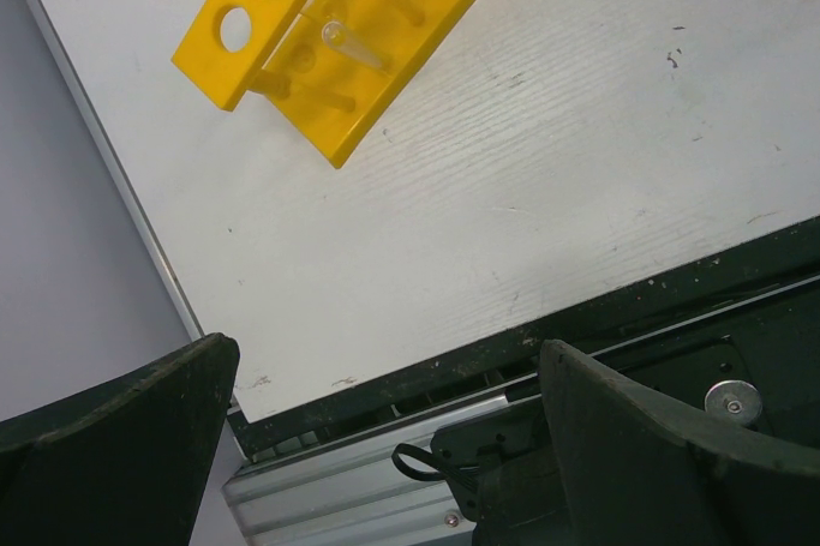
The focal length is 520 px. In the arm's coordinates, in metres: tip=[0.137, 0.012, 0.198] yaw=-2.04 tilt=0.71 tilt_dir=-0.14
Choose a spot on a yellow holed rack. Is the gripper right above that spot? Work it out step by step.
Yellow holed rack: pixel (343, 30)
Where the gripper would land: (481, 252)
Error right in the picture ≈ -0.056 m
Error up in the picture ≈ 0.115 m
Picture right, in the arm's axes = (cos(yaw), sin(yaw)) = (cos(-2.04), sin(-2.04)) = (-0.452, -0.892)
Picture up, in the arm's axes = (-sin(yaw), cos(yaw)) = (0.892, -0.452)
Move = error right * picture right + error up * picture up = -0.056 * (-0.452, -0.892) + 0.115 * (0.892, -0.452) = (0.128, -0.002) m
New position = tip + move = (0.137, 0.012) + (0.128, -0.002) = (0.265, 0.010) m
Distance to move = sqrt(0.128^2 + (-0.002)^2) = 0.128 m
Lined up (within 0.02 m)? 0.128 >= 0.02, so no
